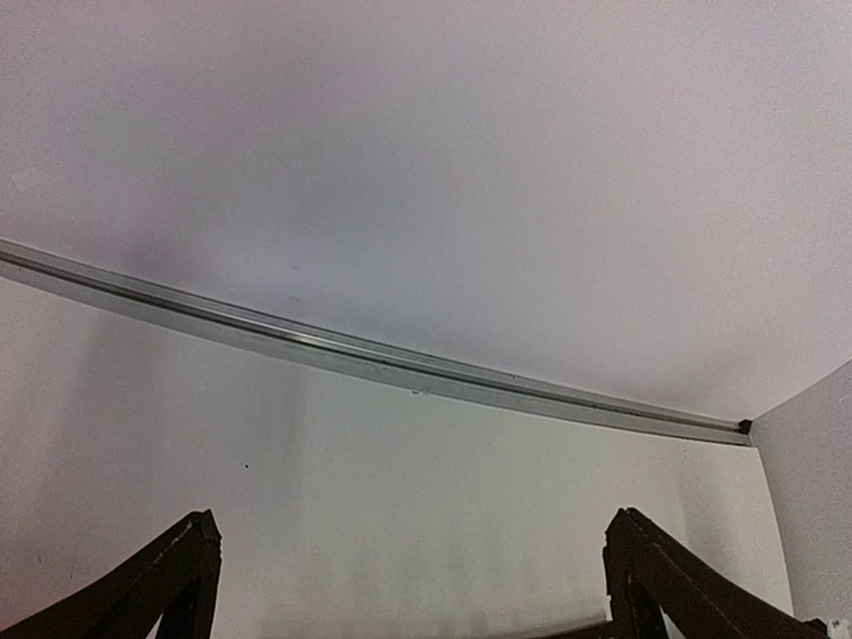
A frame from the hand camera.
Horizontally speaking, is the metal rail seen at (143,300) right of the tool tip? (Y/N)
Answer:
N.
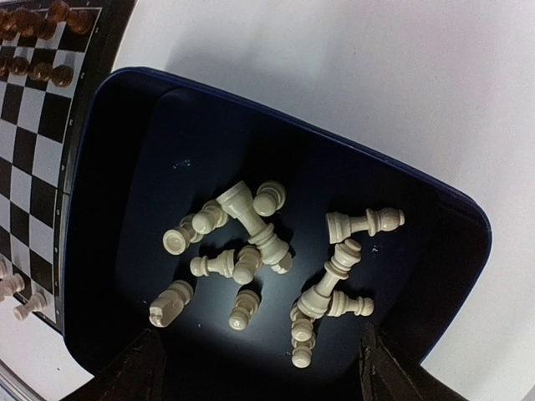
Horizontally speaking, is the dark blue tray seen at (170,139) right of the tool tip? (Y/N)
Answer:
N.
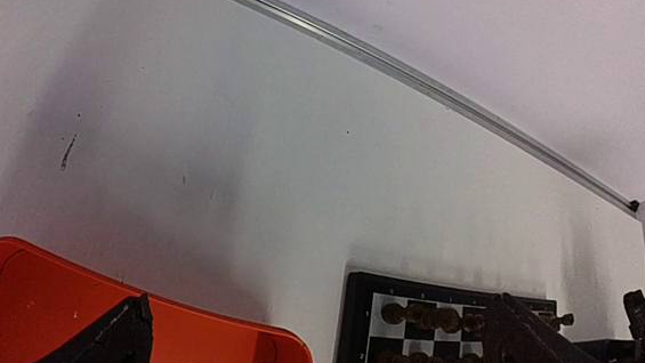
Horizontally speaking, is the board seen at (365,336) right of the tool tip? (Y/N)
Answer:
Y.
